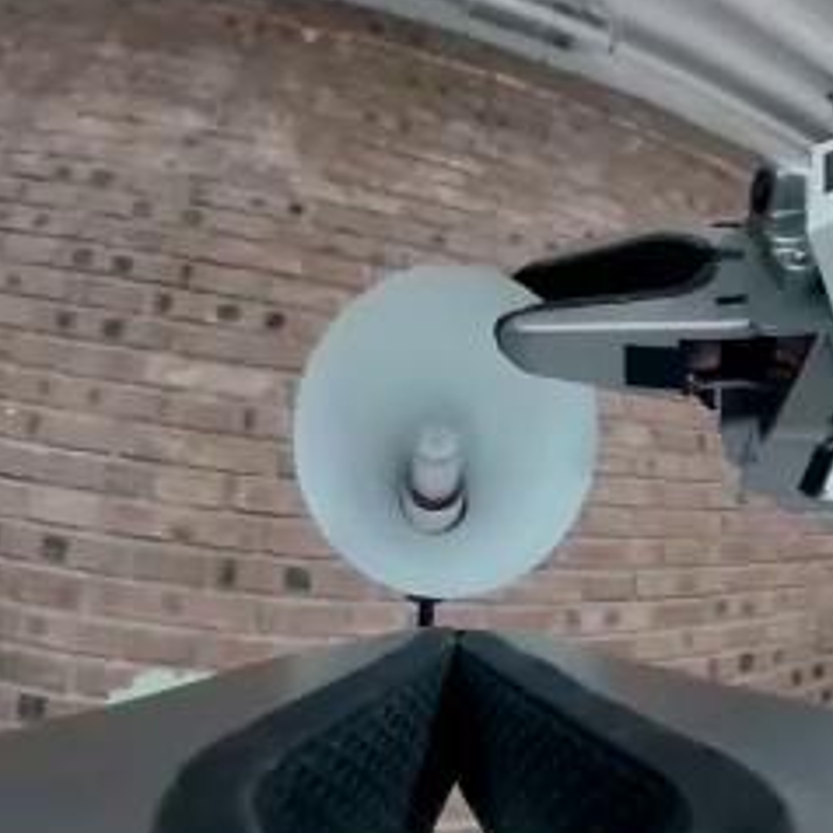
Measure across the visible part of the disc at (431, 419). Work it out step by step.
Actual size ≈ 14.9 cm
Opposite edges: (360, 299), (523, 573)
Apparent size = √((523 − 360)² + (573 − 299)²) = 319 px
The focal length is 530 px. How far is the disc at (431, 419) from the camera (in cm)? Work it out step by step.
Depth = focal length × actual size ÷ apparent size = 530 × 14.9 ÷ 319 = 24.8 cm
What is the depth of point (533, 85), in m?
1.341
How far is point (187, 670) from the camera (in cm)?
64.5
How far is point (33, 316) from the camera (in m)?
0.726
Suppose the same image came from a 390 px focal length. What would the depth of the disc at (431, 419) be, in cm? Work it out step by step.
Depth = focal length × actual size ÷ apparent size = 390 × 14.9 ÷ 319 = 18.2 cm
